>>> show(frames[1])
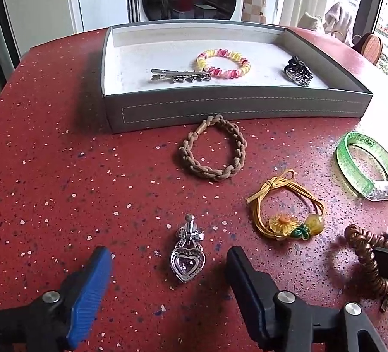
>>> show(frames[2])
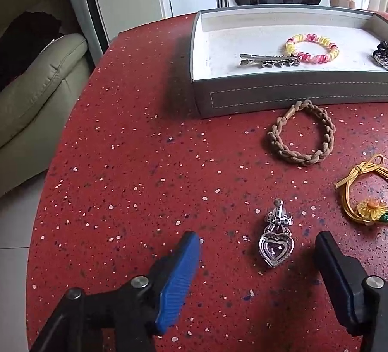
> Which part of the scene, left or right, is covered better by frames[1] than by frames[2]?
right
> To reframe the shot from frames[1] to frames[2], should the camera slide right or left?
left
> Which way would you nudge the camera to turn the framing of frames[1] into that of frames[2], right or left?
left
